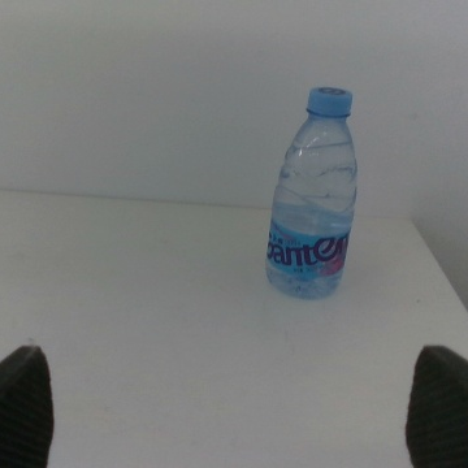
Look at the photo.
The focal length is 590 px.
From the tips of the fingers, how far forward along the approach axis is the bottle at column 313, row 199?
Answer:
12.9 inches
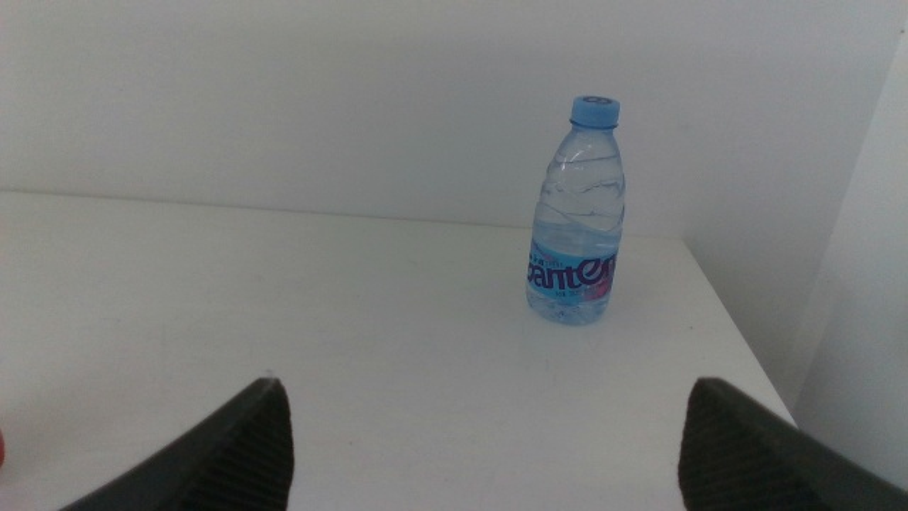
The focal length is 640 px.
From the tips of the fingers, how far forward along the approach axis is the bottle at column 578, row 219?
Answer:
12.9 inches
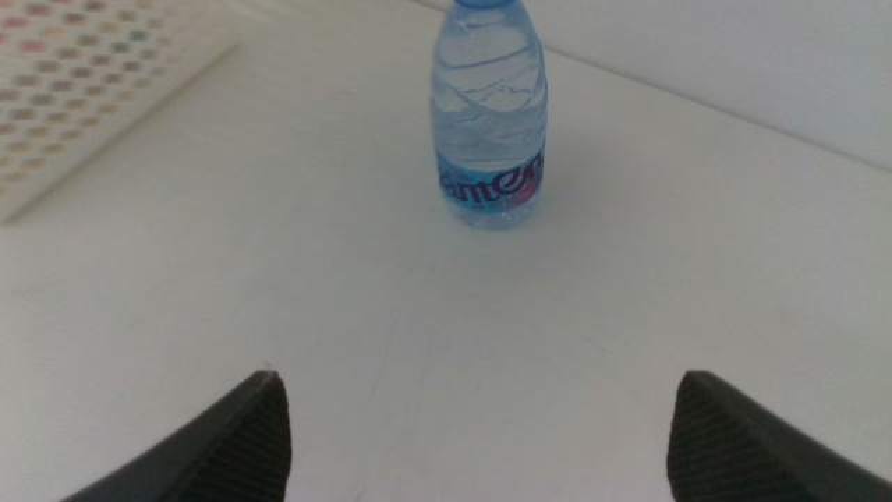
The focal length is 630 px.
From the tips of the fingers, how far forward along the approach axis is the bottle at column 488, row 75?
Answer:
8.9 inches
